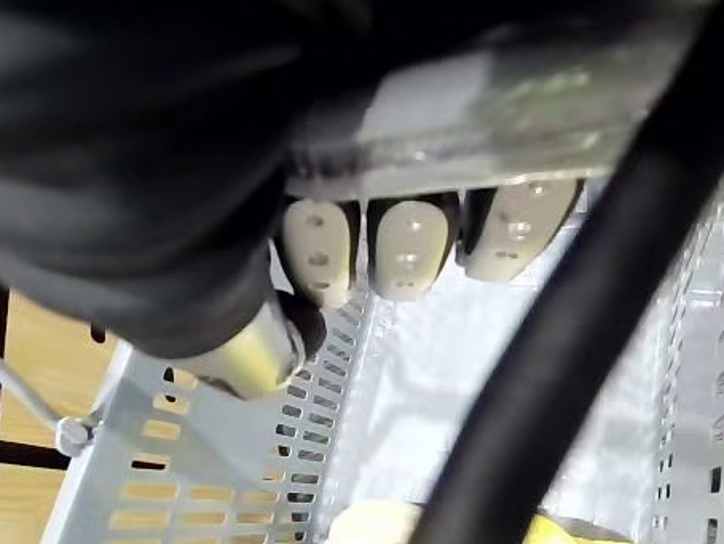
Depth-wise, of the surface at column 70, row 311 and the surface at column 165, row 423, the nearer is the surface at column 70, row 311.
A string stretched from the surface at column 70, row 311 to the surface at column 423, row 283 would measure 7 centimetres.
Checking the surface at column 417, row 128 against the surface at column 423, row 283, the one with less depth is the surface at column 417, row 128.
